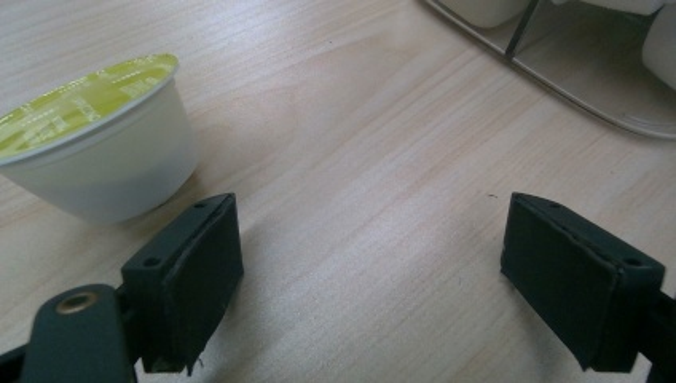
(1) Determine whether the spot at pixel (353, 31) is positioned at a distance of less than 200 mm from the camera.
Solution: Yes.
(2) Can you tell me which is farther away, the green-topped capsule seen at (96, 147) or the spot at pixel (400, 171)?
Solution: The spot at pixel (400, 171).
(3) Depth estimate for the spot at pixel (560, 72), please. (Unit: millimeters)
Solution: 139 mm.
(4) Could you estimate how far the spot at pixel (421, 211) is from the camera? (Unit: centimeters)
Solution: 11.1 cm.
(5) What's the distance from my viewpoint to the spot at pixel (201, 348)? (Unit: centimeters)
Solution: 7.0 cm.
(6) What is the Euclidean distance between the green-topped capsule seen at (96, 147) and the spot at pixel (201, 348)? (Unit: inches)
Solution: 2.1 in.
